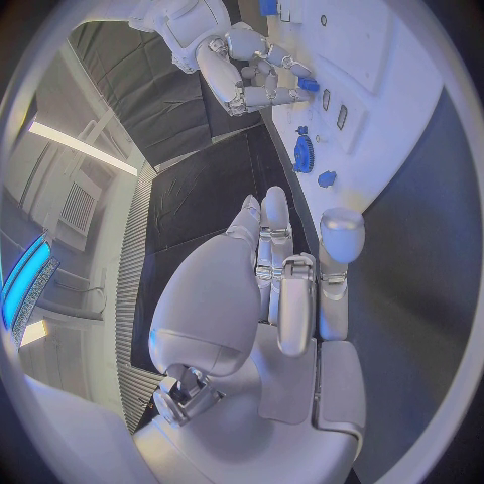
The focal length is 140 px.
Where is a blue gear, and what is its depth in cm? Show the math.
Pixel: (303, 151)
Edges: (303, 172), (306, 126)
Apparent size = sqrt((306 - 303)**2 + (172 - 126)**2) = 46 px
Real size ~ 7.3 cm
Depth = focal length * real size / apparent size = 140 * 7.3 / 46 = 22.2 cm
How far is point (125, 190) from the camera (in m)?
1.63
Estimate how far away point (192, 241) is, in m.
0.94
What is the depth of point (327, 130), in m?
0.15
